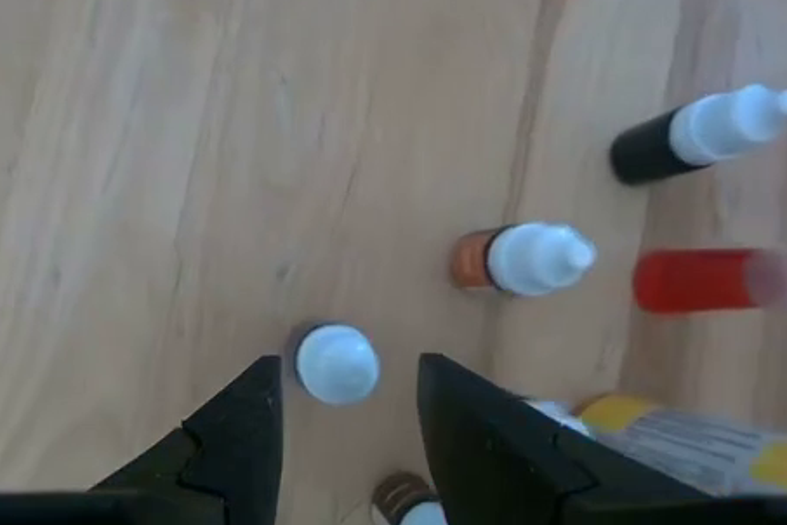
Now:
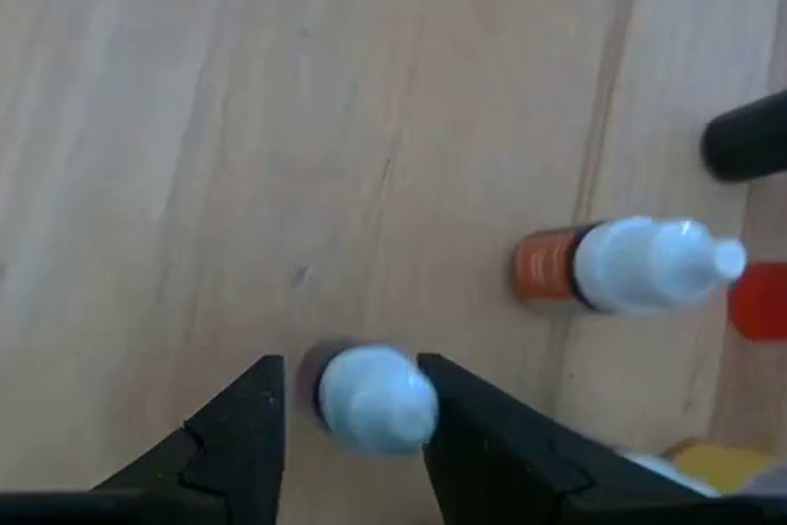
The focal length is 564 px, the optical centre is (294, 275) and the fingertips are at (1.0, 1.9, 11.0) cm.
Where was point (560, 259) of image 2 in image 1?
[479, 256]
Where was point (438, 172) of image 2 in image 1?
[391, 187]
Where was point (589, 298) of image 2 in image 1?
[500, 284]
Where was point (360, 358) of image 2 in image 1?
[323, 333]
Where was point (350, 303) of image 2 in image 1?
[323, 292]
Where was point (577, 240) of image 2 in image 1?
[490, 241]
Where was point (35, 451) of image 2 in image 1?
[86, 415]
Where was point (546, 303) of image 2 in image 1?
[475, 288]
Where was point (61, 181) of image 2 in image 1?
[99, 204]
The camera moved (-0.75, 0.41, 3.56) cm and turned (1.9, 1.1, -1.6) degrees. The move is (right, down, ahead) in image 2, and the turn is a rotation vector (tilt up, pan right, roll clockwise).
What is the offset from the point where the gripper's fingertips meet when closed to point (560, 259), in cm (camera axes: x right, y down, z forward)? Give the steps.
Match in image 1: (479, 256)
Lens distortion: small
Corrected for the turn = (479, 256) rotated by (-1.9, -1.1, 1.6) degrees = (467, 280)
Parallax in x = 467 − 560 = -93 px
Pixels from centre = 467 − 294 = 173 px
Depth = (focal length × move right − pixels from centre × move ahead) / parallax = (564 × (-0.75) − 173 × 3.56) / (-93) = (-423 − 615.88) / (-93) = -1038.88 / (-93) = 11.2 cm
Right of the camera = (x − centre x) × depth / focal length = (560 − 294) × 11.2 / 564 = 5.3 cm
Down from the camera = (y − centre y) × depth / focal length = (259 − 275) × 11.2 / 564 = -0.3 cm
From the fingertips = (right, down, depth) − fingertips = (5.3, -0.3, 11.2) − (1.0, 1.9, 11.0) = (4.3, -2.2, 0.2) cm
Between the fingers? no
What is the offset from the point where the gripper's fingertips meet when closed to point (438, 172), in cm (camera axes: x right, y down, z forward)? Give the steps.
Match in image 1: (391, 187)
Lens distortion: small
Corrected for the turn = (391, 187) rotated by (-1.9, -1.1, 1.6) degrees = (382, 209)
Parallax in x = 382 − 438 = -56 px
Pixels from centre = 382 − 294 = 88 px
Depth = (focal length × move right − pixels from centre × move ahead) / parallax = (564 × (-0.75) − 88 × 3.56) / (-56) = (-423 − 313.28) / (-56) = -736.28 / (-56) = 13.1 cm
Right of the camera = (x − centre x) × depth / focal length = (438 − 294) × 13.1 / 564 = 3.3 cm
Down from the camera = (y − centre y) × depth / focal length = (172 − 275) × 13.1 / 564 = -2.4 cm
From the fingertips = (right, down, depth) − fingertips = (3.3, -2.4, 13.1) − (1.0, 1.9, 11.0) = (2.3, -4.3, 2.1) cm
Between the fingers? no
